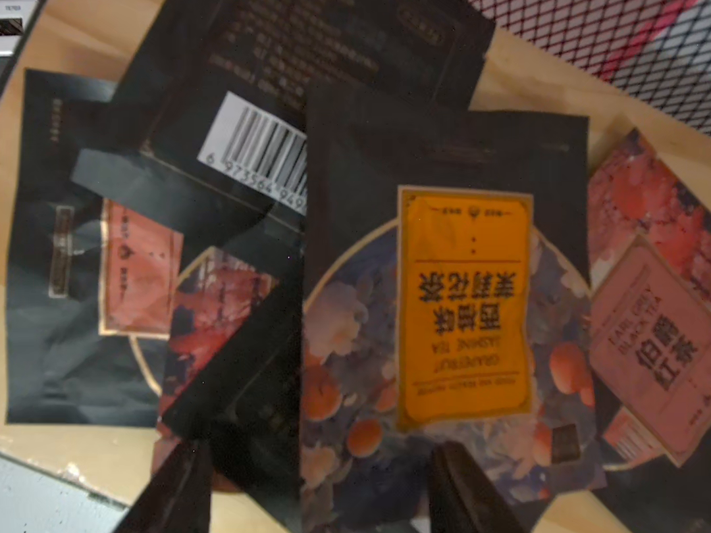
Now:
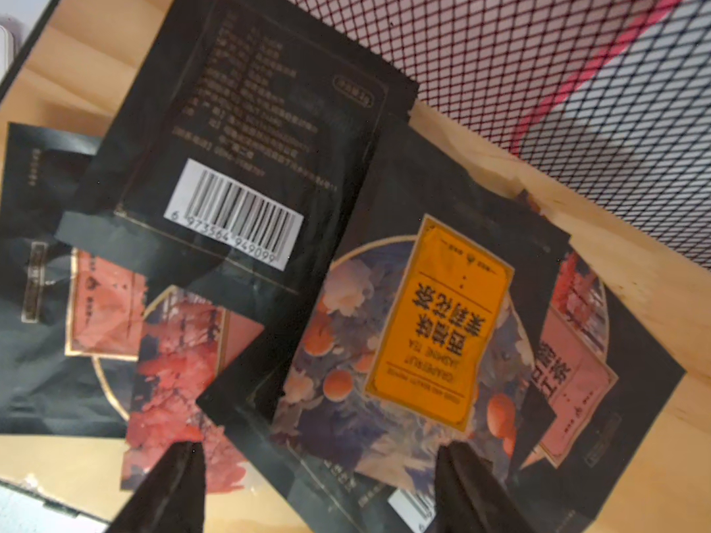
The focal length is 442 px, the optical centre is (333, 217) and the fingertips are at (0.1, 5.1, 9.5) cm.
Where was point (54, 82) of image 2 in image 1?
[74, 27]
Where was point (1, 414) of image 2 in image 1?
[32, 401]
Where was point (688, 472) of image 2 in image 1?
out of view
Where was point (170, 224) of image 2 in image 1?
[205, 168]
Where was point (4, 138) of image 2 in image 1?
[21, 87]
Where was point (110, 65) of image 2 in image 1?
[133, 2]
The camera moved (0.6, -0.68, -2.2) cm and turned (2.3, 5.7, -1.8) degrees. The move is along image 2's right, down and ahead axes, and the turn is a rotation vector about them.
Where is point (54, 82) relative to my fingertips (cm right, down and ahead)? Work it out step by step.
Same point in image 1: (74, 27)
Lens distortion: small
Without the rotation = (74, 27) rotated by (-2.3, -5.7, 1.8) degrees = (23, 27)
Parallax in y = 27 − 82 = -55 px
Pixels from centre = 27 − 217 = -190 px
Depth = (focal length × move down − pixels from centre × move ahead) ÷ parallax = (442 × (-0.68) − (-190) × (-2.2)) ÷ (-55) = (-300.56 − 418) ÷ (-55) = -718.56 ÷ (-55) = 13.1 cm
Right of the camera ≈ -8.3 cm
Down from the camera ≈ -3.7 cm
From the fingertips = (right, down, depth) − fingertips = (-8.3, -3.7, 13.1) − (0.1, 5.1, 9.5) = (-8.4, -8.8, 3.6) cm
Between the fingers? no
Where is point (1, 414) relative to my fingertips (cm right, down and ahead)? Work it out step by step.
Same point in image 1: (32, 401)
Lens distortion: small
Without the rotation = (32, 401) rotated by (-2.3, -5.7, 1.8) degrees = (-51, 427)
Parallax in x = -51 − 1 = -52 px
Pixels from centre = -51 − 333 = -384 px
Depth = (focal length × move right − pixels from centre × move ahead) ÷ parallax = (442 × 0.6 − (-384) × (-2.2)) ÷ (-52) = (265.2 − 844.8) ÷ (-52) = -579.6 ÷ (-52) = 11.1 cm
Right of the camera ≈ -8.3 cm
Down from the camera ≈ 4.7 cm
From the fingertips = (right, down, depth) − fingertips = (-8.3, 4.7, 11.1) − (0.1, 5.1, 9.5) = (-8.4, -0.4, 1.6) cm
Between the fingers? no
